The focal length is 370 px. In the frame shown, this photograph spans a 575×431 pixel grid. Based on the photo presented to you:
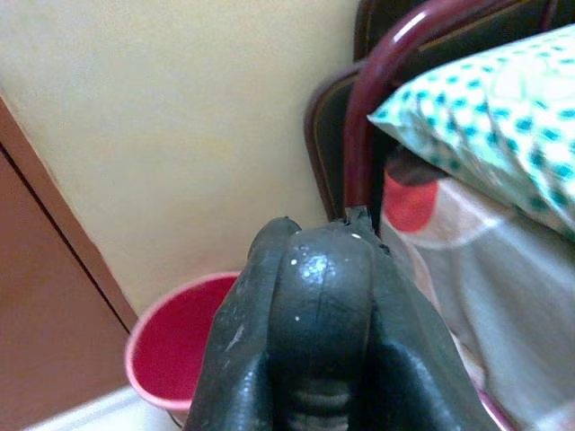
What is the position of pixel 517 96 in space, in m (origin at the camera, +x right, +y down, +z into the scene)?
(0.232, -0.114, 0.369)

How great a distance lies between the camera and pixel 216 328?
0.218 feet

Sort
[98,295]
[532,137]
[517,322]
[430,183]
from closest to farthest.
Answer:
[532,137], [517,322], [430,183], [98,295]

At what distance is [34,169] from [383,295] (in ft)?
2.038

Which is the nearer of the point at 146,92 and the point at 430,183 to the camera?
the point at 430,183

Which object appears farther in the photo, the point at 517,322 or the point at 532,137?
the point at 517,322

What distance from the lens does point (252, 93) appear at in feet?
1.920

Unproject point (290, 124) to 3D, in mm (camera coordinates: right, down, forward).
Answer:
(4, -148, 635)

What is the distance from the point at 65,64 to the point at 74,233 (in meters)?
0.277

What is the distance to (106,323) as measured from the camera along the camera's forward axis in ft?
2.449

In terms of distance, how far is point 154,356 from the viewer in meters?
0.684

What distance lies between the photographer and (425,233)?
490 millimetres

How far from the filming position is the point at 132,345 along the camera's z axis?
0.642m

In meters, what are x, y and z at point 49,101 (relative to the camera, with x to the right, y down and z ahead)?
(-0.329, -0.148, 0.502)

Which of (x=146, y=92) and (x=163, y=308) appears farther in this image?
(x=163, y=308)

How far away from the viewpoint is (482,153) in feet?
1.242

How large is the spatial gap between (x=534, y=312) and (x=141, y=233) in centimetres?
59.6

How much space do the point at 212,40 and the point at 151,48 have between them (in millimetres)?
85

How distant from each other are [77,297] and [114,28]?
490 mm

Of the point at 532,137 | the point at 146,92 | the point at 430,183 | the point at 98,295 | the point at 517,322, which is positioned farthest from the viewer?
the point at 98,295

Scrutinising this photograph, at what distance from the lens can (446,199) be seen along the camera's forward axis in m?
0.446

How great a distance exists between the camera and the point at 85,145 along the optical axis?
0.549 meters

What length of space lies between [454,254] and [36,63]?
585 mm
